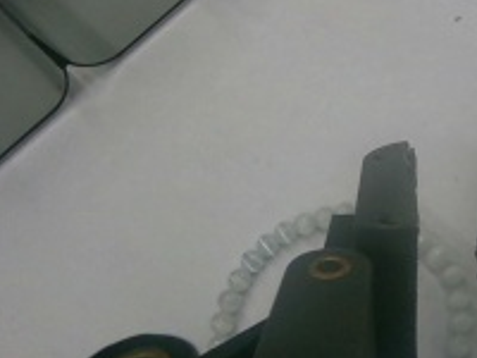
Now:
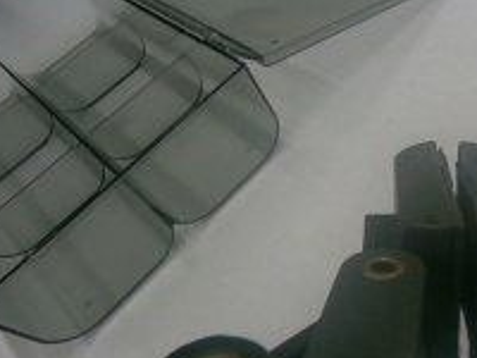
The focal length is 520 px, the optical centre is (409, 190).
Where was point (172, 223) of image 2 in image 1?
[65, 63]
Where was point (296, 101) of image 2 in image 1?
out of view
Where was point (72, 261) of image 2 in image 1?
out of view
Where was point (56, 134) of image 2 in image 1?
out of view
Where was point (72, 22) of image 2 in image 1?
out of view
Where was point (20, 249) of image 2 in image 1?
out of view
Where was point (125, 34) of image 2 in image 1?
out of view
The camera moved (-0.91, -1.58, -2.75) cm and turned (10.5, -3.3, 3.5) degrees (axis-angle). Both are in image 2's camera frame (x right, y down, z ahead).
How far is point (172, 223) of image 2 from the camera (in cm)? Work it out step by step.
Same point in image 1: (65, 63)
Lens distortion: small
Without the rotation = (65, 63) rotated by (-10.5, 3.3, -3.5) degrees = (110, 182)
Parallax in x = 110 - 172 = -62 px
Pixels from centre = 110 - 409 = -299 px
Depth = (focal length * move right - pixels from centre * move ahead) / parallax = (520 * (-0.91) - (-299) * (-2.75)) / (-62) = (-473.2 - 822.25) / (-62) = -1295.45 / (-62) = 20.9 cm
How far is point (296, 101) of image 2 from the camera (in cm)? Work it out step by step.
Same point in image 1: out of view, so can't triangulate
Depth ~ 24.2 cm
